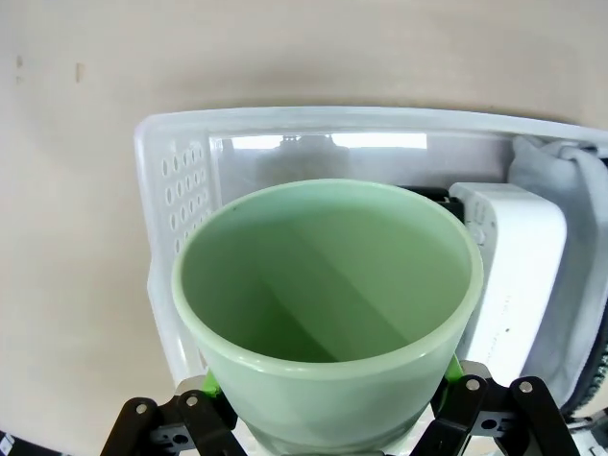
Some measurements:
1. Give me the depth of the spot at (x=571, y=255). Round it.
Seen from the camera, the spot at (x=571, y=255) lies at a depth of 0.14 m.
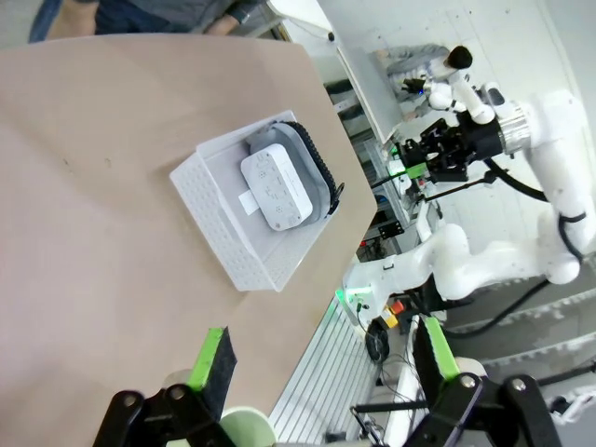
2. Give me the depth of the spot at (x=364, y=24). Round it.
Seen from the camera, the spot at (x=364, y=24) lies at a depth of 3.01 m.
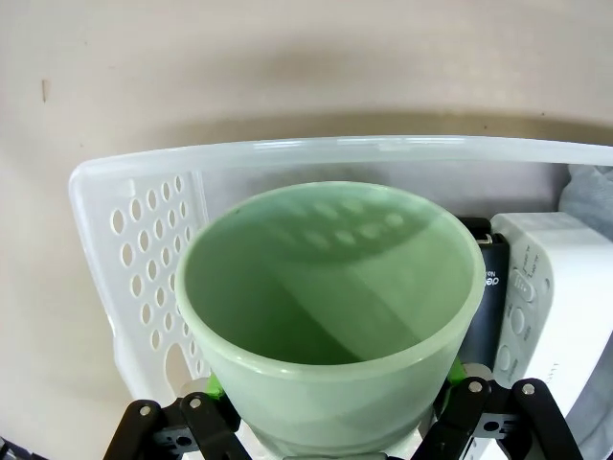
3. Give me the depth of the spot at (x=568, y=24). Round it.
Seen from the camera, the spot at (x=568, y=24) lies at a depth of 0.12 m.
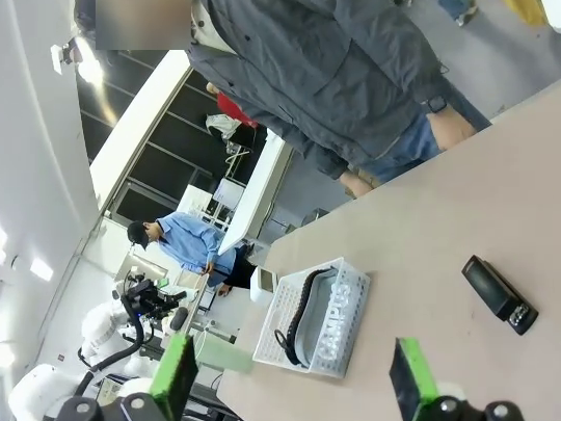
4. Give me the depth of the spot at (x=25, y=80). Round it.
Seen from the camera, the spot at (x=25, y=80) lies at a depth of 2.37 m.
